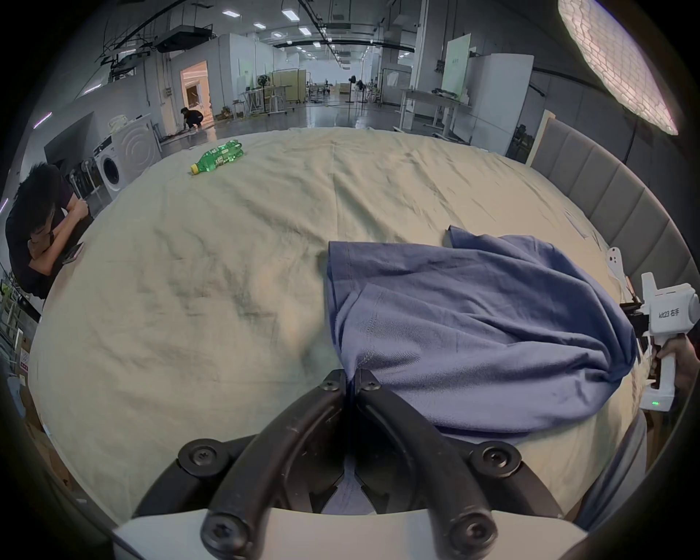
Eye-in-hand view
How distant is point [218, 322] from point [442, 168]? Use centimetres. around 56.8 centimetres
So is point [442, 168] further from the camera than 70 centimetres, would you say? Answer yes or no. no
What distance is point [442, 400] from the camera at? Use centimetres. around 13.0 centimetres
